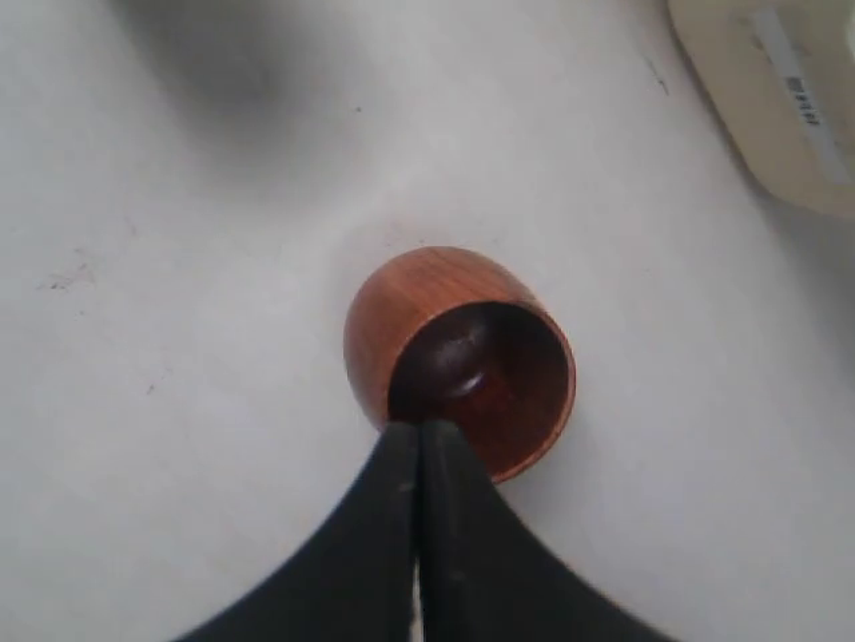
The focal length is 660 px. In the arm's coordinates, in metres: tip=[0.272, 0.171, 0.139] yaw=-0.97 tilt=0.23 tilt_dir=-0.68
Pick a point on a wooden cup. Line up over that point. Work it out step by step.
Wooden cup: at (461, 353)
Where the gripper would land: (334, 265)
Error right in the image ~ 0.049 m
Error up in the image ~ -0.035 m
Image right, in the arm's axes = (cos(yaw), sin(yaw)) = (cos(-0.97), sin(-0.97)) = (0.565, -0.825)
Image up, in the arm's axes = (-sin(yaw), cos(yaw)) = (0.825, 0.565)
Move = error right * image right + error up * image up = 0.049 * (0.565, -0.825) + (-0.035) * (0.825, 0.565) = (-0.001, -0.060) m
Goal = tip + move = (0.272, 0.171) + (-0.001, -0.060) = (0.271, 0.111) m
Length of the move = sqrt((-0.001)**2 + (-0.060)**2) = 0.060 m
Lined up before the move (within 0.02 m)? 0.060 >= 0.02, so no
